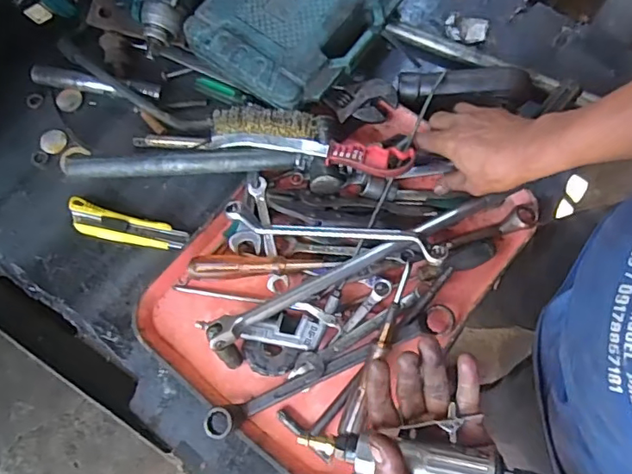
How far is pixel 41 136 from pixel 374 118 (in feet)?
1.36

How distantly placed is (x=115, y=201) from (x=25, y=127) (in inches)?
6.21

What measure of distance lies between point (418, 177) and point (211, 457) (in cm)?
38.4

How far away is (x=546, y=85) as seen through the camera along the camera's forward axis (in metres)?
0.64

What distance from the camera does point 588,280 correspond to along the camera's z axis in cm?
35.9

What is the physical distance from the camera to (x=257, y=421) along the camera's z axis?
54.8cm

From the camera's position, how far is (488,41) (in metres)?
0.68

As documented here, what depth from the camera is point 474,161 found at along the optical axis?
52.1 centimetres

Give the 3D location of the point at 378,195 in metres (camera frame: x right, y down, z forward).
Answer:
(0.071, -0.048, 0.601)

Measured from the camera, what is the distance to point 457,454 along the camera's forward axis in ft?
1.20

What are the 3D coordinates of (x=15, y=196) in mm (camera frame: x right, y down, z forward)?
(-366, -50, 642)

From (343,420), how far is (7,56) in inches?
23.53

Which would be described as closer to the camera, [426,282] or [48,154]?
[426,282]

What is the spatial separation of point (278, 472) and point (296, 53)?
1.485 feet

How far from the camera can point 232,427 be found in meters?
0.53

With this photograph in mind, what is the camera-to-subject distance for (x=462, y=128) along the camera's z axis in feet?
1.75

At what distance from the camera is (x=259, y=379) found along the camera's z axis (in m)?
0.57

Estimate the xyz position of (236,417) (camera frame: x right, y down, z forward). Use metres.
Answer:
(-0.081, 0.185, 0.539)

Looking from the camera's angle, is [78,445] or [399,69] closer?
[399,69]

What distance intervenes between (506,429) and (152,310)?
39.1cm

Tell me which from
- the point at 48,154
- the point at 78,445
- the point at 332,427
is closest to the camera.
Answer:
the point at 332,427

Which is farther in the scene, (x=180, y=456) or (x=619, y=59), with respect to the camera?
(x=619, y=59)

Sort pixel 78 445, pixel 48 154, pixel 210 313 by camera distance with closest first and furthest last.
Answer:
pixel 210 313 → pixel 48 154 → pixel 78 445
